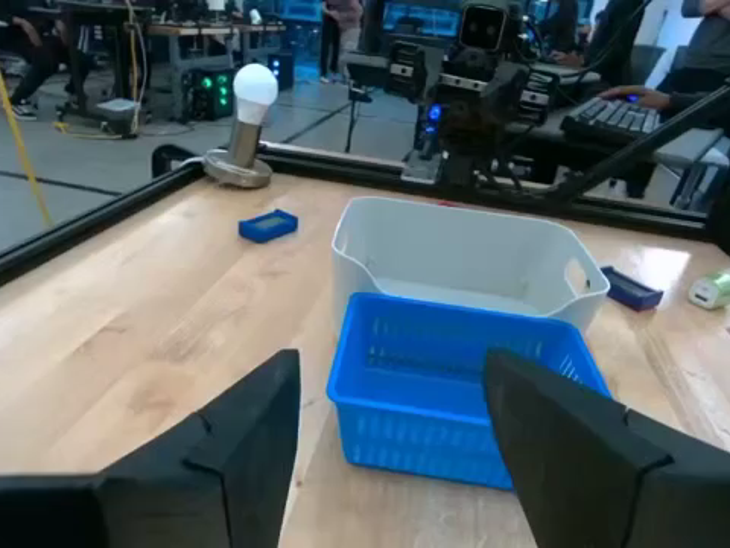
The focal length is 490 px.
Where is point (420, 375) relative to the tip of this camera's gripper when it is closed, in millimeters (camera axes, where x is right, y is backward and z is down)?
(33, -241, 51)

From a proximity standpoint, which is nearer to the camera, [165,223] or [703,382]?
[703,382]

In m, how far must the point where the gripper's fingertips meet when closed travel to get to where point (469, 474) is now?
0.183

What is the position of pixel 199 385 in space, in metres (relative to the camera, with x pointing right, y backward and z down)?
(-0.110, -0.323, 0.074)

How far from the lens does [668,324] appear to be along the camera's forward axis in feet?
1.532

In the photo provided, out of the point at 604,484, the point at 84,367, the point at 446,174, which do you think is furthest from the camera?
the point at 446,174

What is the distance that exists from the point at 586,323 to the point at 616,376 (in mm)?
75

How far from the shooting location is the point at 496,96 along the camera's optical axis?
0.504m

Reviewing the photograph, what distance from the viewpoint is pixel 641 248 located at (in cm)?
63.4

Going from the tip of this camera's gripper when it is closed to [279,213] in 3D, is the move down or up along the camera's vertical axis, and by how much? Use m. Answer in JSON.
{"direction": "up", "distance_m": 0.090}

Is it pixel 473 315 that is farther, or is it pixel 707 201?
pixel 707 201

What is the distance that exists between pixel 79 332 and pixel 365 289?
216 millimetres

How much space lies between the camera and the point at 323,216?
61.6cm

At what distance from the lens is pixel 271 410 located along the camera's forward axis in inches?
3.06

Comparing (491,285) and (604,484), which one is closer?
(604,484)

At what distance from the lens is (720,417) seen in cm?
35.5

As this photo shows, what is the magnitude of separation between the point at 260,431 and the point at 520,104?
0.544m

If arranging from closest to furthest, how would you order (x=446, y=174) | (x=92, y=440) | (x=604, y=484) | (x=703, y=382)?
(x=604, y=484), (x=92, y=440), (x=703, y=382), (x=446, y=174)

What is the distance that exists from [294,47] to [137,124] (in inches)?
74.32

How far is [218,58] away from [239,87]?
4.650 meters

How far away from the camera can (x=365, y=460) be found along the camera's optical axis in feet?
0.882

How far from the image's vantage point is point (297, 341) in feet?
1.241

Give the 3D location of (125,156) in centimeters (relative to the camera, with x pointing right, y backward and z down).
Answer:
(-174.7, -350.8, -85.8)

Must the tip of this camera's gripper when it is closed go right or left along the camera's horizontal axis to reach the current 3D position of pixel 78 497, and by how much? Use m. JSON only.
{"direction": "left", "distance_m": 0.026}

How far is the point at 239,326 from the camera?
38.8 cm

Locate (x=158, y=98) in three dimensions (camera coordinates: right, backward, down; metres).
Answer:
(-1.883, -4.412, -1.601)

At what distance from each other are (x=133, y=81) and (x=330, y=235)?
4193 millimetres
